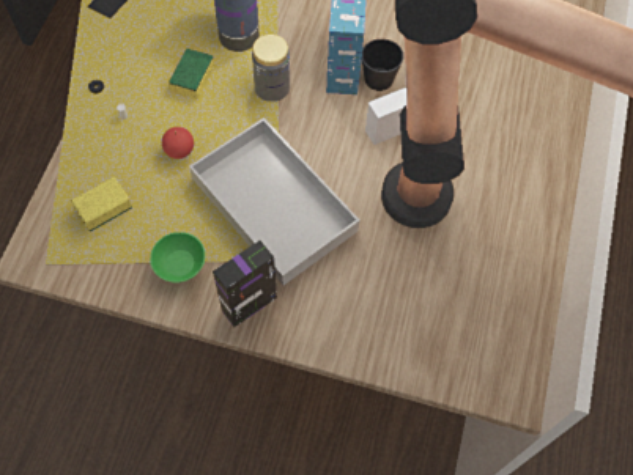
Q1. Find the distance between the tray @ (274, 198) and the camera.
A1. About 1.52 meters

Q2. Can you see whether the spot at (424, 187) or the spot at (29, 153) is farther from the camera?
A2. The spot at (29, 153)

Q3. Let me check the distance from the tray @ (274, 198) to the spot at (424, 187).
A3. About 0.29 meters

Q4. More than 0.8 meters between the camera and the spot at (225, 246)? (Y/N)
A4. Y

